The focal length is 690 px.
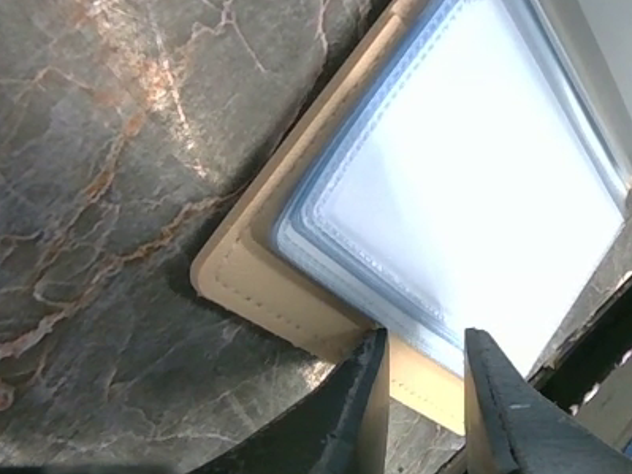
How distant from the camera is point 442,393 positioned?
167 mm

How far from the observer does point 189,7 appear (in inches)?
4.13

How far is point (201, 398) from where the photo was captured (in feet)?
0.436

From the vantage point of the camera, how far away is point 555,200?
6.31 inches

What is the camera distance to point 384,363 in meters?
0.122

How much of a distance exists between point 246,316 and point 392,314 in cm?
3.2

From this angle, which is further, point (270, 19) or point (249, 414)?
point (249, 414)

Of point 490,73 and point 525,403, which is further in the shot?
point 490,73

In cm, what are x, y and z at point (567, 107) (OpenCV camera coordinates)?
(5.7, -3.0, 15.0)

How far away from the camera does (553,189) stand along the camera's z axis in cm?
15.8

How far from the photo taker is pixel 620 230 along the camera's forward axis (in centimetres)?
20.1

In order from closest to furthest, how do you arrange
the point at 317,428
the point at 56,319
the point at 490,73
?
the point at 317,428 < the point at 56,319 < the point at 490,73

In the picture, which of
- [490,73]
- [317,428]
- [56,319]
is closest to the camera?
[317,428]

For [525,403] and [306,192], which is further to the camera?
[306,192]

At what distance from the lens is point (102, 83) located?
10.3cm

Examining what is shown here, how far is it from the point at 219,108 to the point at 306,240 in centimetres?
2.6

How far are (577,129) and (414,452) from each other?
0.094m

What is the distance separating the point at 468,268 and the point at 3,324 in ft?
0.293

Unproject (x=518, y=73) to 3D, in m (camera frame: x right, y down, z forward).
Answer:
(0.042, -0.034, 0.137)

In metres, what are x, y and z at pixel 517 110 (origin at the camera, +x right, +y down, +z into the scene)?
(0.042, -0.027, 0.141)

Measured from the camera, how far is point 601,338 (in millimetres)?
240

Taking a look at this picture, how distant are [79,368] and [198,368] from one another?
2.1 cm

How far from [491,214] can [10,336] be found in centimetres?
9.4
